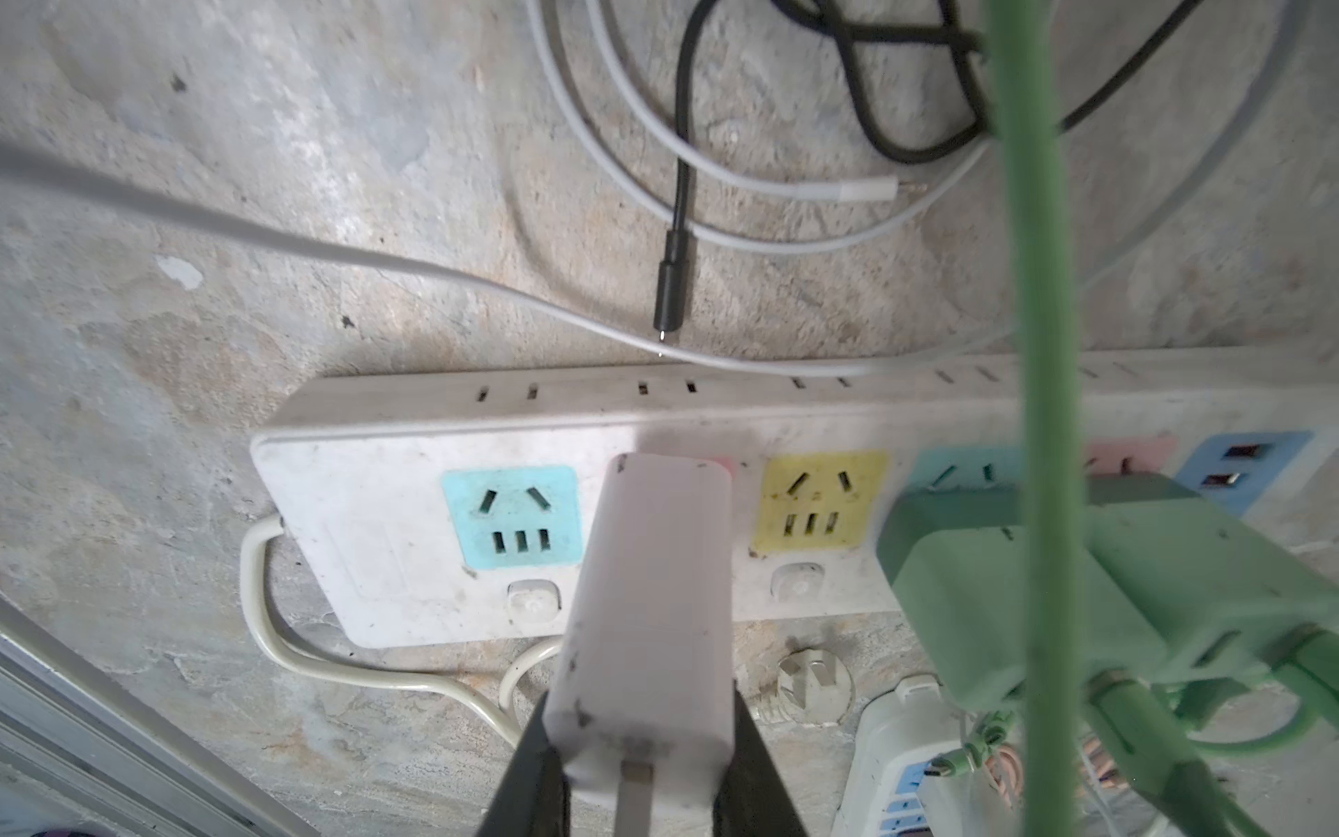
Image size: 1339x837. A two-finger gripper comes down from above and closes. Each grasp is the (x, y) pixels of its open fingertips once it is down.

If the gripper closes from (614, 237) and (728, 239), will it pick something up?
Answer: Yes

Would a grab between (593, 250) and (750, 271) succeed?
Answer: Yes

